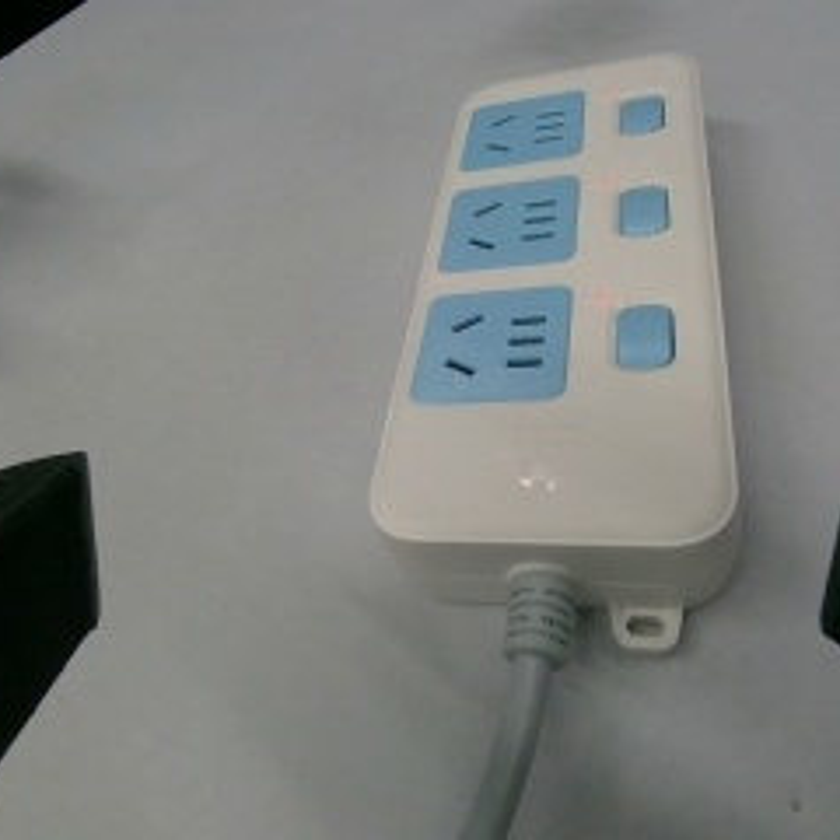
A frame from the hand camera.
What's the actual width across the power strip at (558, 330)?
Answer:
Around 6.9 cm.
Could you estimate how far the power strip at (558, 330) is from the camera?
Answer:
Around 16.9 cm.
